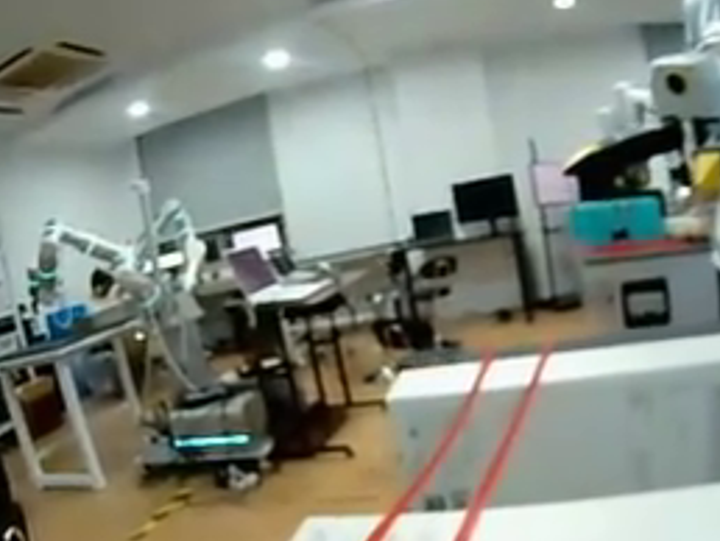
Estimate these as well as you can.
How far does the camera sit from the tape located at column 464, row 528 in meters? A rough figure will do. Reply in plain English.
About 0.2 metres.
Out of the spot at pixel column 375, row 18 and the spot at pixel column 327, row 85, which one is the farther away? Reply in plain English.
The spot at pixel column 327, row 85 lies farther out.
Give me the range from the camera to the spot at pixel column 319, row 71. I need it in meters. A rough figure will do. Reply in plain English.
It's 5.1 metres away.
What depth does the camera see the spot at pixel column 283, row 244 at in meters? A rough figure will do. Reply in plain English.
That's 5.5 metres.
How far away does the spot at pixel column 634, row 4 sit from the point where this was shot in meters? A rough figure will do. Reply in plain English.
Close to 4.0 metres.
